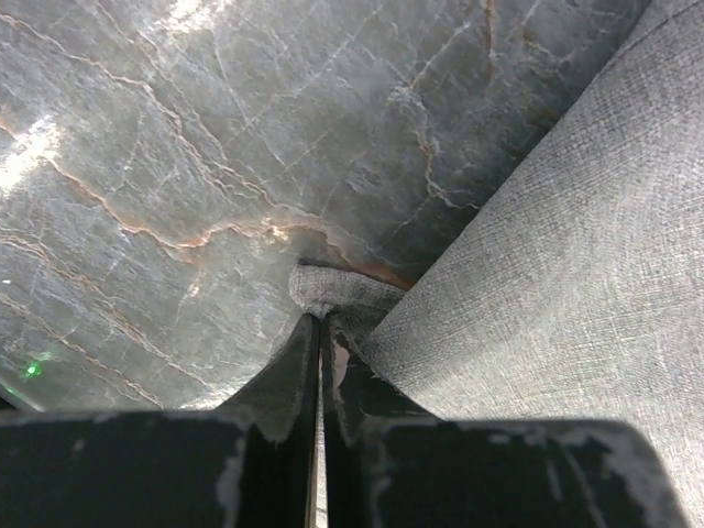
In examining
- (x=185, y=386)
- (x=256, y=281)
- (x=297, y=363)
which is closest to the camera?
(x=297, y=363)

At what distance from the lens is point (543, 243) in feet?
0.405

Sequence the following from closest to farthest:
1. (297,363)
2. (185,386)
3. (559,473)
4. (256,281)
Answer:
(559,473) < (297,363) < (256,281) < (185,386)

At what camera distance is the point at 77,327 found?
160 millimetres

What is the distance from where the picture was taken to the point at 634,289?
13.6cm

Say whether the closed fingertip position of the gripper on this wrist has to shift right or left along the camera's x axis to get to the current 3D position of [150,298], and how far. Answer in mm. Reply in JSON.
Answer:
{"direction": "left", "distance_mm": 55}

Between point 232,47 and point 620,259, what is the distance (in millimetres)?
112

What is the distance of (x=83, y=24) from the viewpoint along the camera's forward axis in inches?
4.14

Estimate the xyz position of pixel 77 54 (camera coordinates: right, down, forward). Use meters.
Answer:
(-0.065, -0.050, 0.109)

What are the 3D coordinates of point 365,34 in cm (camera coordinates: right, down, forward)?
(0.3, -5.0, 10.4)

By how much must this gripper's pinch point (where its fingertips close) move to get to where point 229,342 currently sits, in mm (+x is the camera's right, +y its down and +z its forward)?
(-32, 8, 11)

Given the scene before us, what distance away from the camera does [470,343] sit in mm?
144

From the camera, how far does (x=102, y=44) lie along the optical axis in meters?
0.108

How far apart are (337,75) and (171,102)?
42 millimetres

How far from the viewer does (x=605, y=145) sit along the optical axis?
0.109 meters

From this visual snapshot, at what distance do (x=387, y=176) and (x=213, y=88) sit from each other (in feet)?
0.156

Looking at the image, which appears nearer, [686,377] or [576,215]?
[576,215]

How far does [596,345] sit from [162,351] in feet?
0.467

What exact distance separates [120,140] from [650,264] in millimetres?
144

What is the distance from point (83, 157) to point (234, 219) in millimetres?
44

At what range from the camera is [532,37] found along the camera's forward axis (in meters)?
0.103

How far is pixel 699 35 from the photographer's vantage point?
9.7 cm

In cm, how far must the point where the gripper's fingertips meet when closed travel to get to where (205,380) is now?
5.4

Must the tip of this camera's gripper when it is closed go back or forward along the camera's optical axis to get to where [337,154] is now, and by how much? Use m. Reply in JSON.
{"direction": "back", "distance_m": 0.029}

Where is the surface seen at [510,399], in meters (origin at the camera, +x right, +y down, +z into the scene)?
(0.054, 0.046, 0.164)

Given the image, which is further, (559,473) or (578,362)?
(578,362)

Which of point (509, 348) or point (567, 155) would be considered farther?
point (509, 348)
